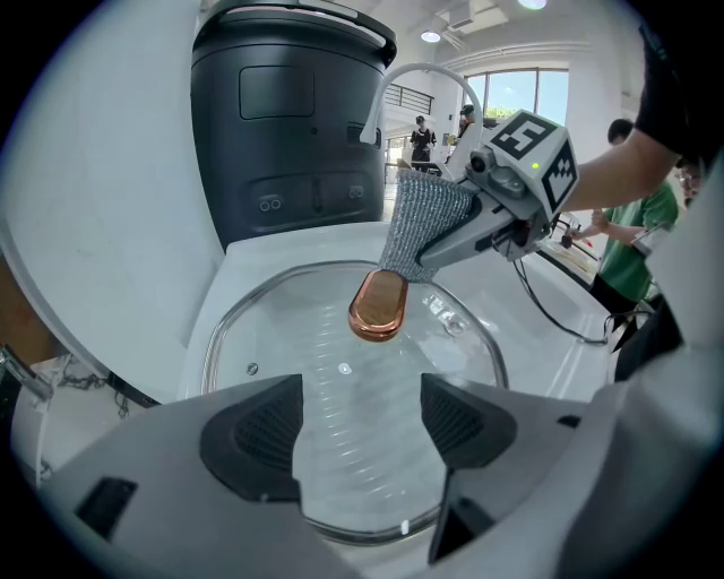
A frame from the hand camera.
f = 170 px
Operator: How wide is the handle seen at <377, 304>, so I know how far to open the claw? No need to be exact.
Robot: About 4 cm.
Operator: Guess how far the cloth seen at <421, 221> is from the lens. No need to be exact.
Robot: About 16 cm.
Operator: Along the viewing direction, how far away is the handle seen at <377, 304>? No need to be exact.
Robot: About 12 cm.
